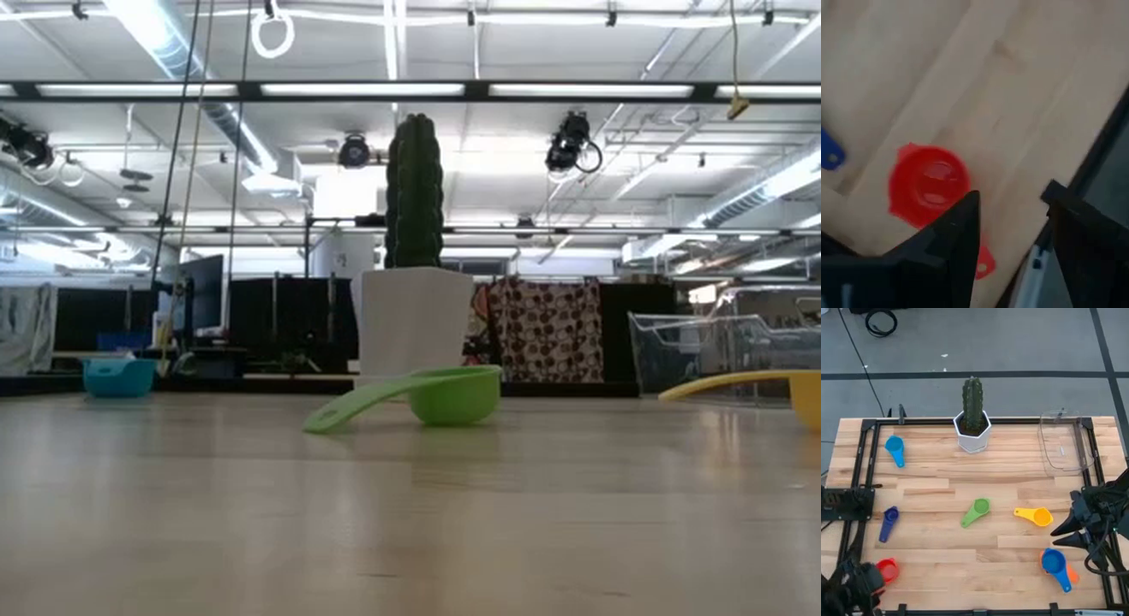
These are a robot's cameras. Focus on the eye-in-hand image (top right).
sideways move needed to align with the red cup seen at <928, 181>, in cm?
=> Left 7.9cm.
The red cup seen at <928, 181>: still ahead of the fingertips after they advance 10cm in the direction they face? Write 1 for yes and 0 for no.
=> 1
